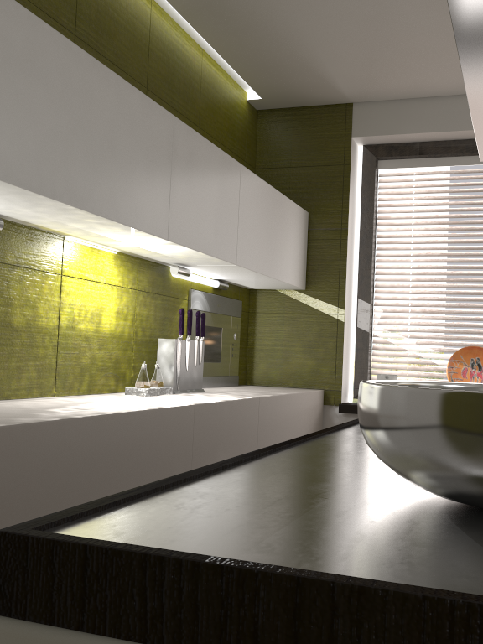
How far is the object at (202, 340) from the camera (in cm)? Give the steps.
Opposite edges: (203, 311), (201, 364)
Actual size ≈ 23.0 cm
Apparent size = sqrt((203 - 201)^2 + (364 - 311)^2) = 53 px
Focal length ≈ 740 px
Depth = focal length * actual size / apparent size = 740 * 23.0 / 53 = 321.1 cm
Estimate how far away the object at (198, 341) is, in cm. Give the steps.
Opposite edges: (198, 311), (198, 366)
Actual size ≈ 23.7 cm
Apparent size = 366 - 311 = 55 px
Depth = focal length * actual size / apparent size = 740 * 23.7 / 55 = 318.9 cm
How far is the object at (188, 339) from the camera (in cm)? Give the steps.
Opposite edges: (188, 310), (188, 370)
Actual size ≈ 25.4 cm
Apparent size = 370 - 310 = 60 px
Depth = focal length * actual size / apparent size = 740 * 25.4 / 60 = 313.3 cm
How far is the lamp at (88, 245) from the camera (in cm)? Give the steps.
Opposite edges: (64, 237), (117, 252)
Actual size ≈ 20.2 cm
Apparent size = sqrt((117 - 64)^2 + (252 - 237)^2) = 55 px
Depth = focal length * actual size / apparent size = 740 * 20.2 / 55 = 271.8 cm
